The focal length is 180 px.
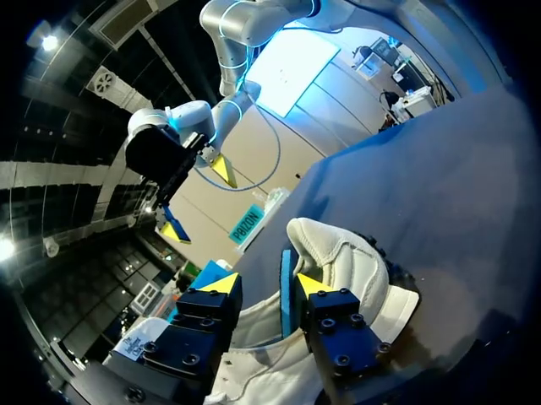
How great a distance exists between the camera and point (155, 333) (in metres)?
0.104

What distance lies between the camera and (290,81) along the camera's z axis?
4.922ft

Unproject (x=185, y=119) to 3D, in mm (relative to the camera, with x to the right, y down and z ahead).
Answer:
(-186, -196, 334)

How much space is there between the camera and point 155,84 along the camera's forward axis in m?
2.782

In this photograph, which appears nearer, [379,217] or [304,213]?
[379,217]

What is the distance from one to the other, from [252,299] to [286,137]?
1.943m

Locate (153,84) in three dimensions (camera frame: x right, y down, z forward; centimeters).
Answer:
(-265.0, -280.3, 272.6)

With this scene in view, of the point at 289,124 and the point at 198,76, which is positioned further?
the point at 198,76

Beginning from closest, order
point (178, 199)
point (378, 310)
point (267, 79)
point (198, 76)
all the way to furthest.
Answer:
point (378, 310), point (267, 79), point (178, 199), point (198, 76)

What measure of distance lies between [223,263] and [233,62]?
2.042 m

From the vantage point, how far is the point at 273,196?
179.0 cm

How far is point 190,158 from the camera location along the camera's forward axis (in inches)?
9.18

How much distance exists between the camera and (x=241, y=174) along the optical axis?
2.030 metres

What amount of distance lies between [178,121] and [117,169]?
4.955 m

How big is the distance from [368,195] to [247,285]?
1.442 ft

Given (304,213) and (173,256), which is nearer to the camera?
(304,213)

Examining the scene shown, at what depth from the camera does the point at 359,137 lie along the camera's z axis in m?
2.098

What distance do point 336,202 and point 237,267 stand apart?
658mm

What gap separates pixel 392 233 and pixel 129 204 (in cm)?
634.5

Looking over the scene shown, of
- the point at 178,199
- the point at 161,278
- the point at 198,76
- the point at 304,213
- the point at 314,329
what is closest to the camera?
the point at 314,329

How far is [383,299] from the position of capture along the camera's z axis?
0.316 ft

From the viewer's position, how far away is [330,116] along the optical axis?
6.642 feet

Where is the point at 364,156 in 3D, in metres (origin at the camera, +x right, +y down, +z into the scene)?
(0.246, -0.129, 0.399)
